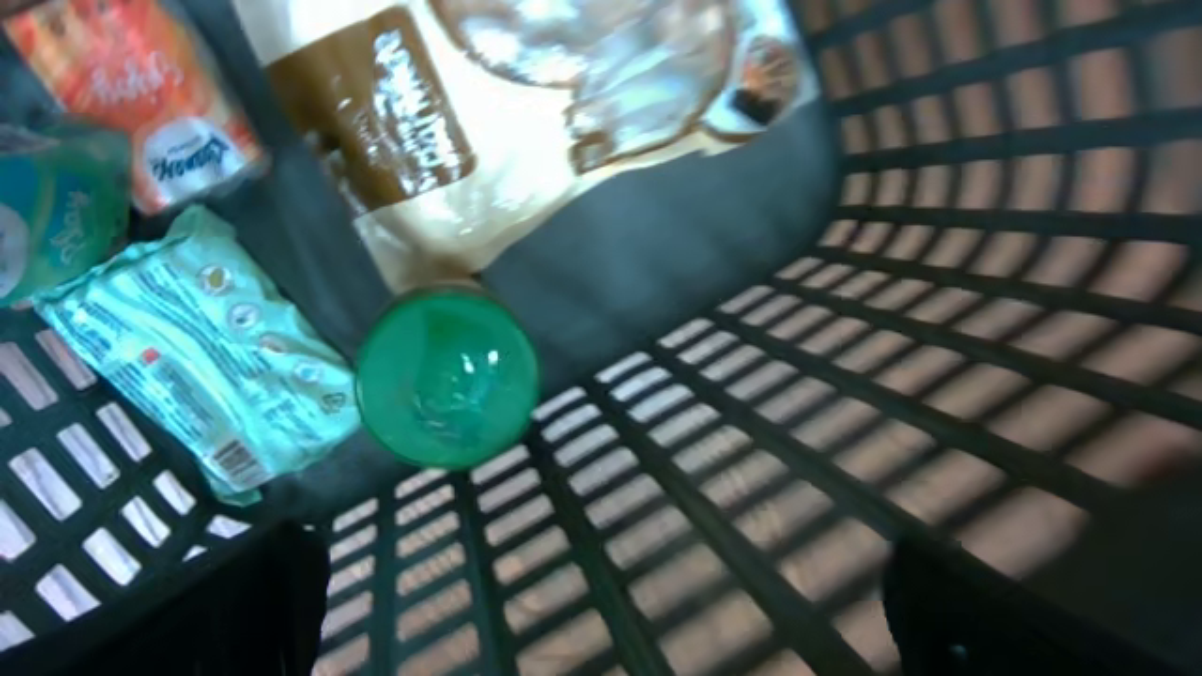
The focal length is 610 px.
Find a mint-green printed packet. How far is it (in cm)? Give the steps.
Location: (198, 348)
Endpoints: (121, 254), (303, 467)
Apparent size = sqrt((303 - 121)^2 + (467 - 254)^2) = 280 px
Real size: about 11.2 cm
Distance = focal length * real size / apparent size = 610 * 11.2 / 280 = 24.4 cm
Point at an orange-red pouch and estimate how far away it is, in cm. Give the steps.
Location: (162, 85)
Endpoints: (96, 123), (200, 43)
Apparent size = sqrt((200 - 96)^2 + (123 - 43)^2) = 131 px
Real size: about 4.8 cm
Distance = focal length * real size / apparent size = 610 * 4.8 / 131 = 22.4 cm
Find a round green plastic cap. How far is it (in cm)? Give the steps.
Location: (446, 376)
Endpoints: (441, 288), (452, 470)
Apparent size = sqrt((452 - 441)^2 + (470 - 288)^2) = 182 px
Real size: about 6.6 cm
Distance = focal length * real size / apparent size = 610 * 6.6 / 182 = 22.1 cm
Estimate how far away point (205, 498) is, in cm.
26.8
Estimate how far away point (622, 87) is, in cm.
27.7
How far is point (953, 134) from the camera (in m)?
0.258
